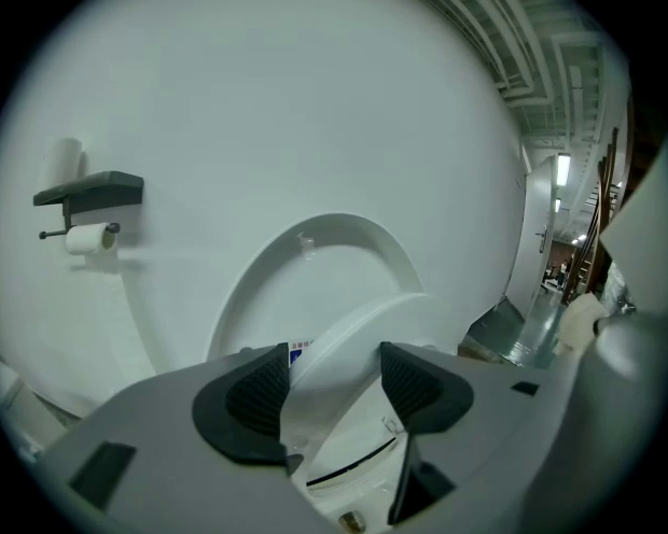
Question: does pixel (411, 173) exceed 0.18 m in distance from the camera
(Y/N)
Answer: Y

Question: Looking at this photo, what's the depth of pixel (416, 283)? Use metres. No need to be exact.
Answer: About 0.26 m from the camera.

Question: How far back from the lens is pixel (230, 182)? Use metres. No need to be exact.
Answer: About 0.23 m.

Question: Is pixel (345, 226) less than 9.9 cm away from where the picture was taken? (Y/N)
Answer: N

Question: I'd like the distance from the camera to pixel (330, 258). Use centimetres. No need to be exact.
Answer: Estimated at 23 cm.

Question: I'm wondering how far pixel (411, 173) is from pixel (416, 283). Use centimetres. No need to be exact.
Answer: Approximately 33 cm.

